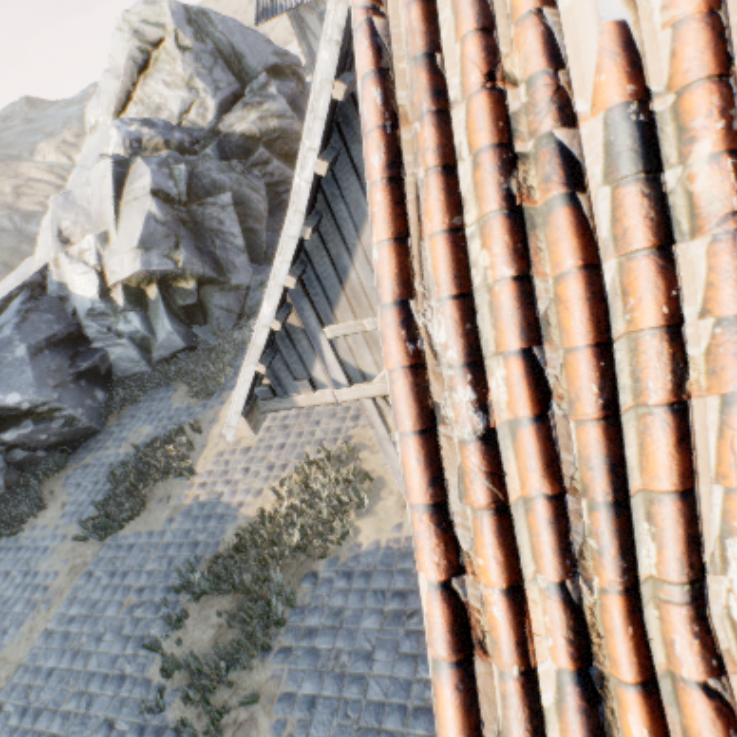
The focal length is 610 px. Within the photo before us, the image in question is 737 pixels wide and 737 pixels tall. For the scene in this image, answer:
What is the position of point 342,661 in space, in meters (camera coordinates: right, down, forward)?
(-0.29, 3.12, 6.59)

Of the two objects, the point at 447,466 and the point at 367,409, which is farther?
the point at 367,409

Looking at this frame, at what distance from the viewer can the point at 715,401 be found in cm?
161

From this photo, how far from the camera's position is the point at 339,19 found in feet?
9.96

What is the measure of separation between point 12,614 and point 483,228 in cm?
1024

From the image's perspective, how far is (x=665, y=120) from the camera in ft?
5.78

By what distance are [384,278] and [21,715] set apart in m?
8.48

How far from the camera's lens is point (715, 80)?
1674 millimetres

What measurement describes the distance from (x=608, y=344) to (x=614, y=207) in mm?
395

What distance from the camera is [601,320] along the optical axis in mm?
1759

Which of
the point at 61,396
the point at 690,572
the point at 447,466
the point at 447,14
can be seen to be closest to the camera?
the point at 690,572

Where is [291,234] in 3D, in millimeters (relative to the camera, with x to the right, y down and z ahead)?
(-504, -874, 3890)

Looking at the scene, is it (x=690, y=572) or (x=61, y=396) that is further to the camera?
(x=61, y=396)

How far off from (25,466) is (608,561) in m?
13.4

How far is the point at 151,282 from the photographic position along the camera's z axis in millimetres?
14181

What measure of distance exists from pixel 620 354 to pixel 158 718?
713cm

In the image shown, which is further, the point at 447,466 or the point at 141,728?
the point at 141,728

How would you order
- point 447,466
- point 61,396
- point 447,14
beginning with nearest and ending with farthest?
1. point 447,466
2. point 447,14
3. point 61,396

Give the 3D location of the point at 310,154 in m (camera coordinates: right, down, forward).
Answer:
(-0.35, -1.26, 3.53)

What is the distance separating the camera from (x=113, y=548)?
9.62m

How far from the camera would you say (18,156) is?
6219 cm

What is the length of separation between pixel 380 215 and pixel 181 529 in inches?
333

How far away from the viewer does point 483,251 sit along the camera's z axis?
6.33 ft
